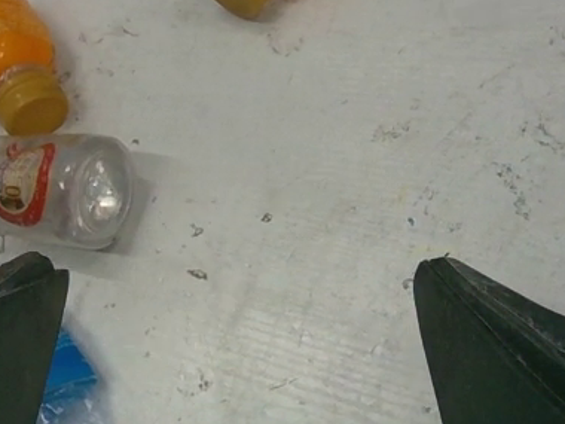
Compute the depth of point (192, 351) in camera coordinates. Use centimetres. 31 cm, roughly.
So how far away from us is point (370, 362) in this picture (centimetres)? That's 29 cm.
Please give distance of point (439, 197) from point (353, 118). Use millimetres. My estimate is 64 mm.
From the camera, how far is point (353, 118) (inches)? It's 14 in away.
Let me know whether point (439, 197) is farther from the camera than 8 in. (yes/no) yes
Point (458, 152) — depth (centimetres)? About 32 cm from the camera.
